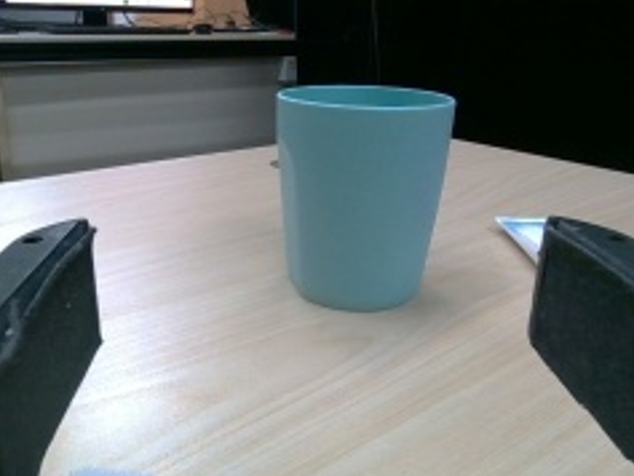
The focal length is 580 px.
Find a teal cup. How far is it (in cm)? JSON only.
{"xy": [365, 137], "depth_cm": 24.9}
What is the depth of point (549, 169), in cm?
57.3
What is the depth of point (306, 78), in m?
1.501
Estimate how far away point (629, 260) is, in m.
0.080
